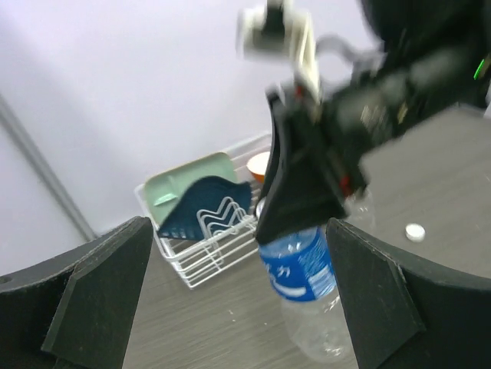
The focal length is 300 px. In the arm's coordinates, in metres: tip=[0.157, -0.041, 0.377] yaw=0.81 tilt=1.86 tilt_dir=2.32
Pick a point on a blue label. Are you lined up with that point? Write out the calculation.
Blue label: pixel (301, 276)
Where the gripper would land if it went straight down: below the picture
Error right in the picture ≈ 0.028 m
Error up in the picture ≈ 0.067 m
Picture right, in the arm's axes = (cos(yaw), sin(yaw)) = (cos(0.81), sin(0.81)) = (0.689, 0.724)
Picture up, in the arm's axes = (-sin(yaw), cos(yaw)) = (-0.724, 0.689)
Move = error right × picture right + error up × picture up = 0.028 × (0.689, 0.724) + 0.067 × (-0.724, 0.689) = (-0.029, 0.066) m
Target = tip + move = (0.157, -0.041) + (-0.029, 0.066) = (0.128, 0.025) m
Distance to move = √((-0.029)² + 0.066²) = 0.072 m
Lined up (within 0.02 m)? 0.072 ≥ 0.02, so no
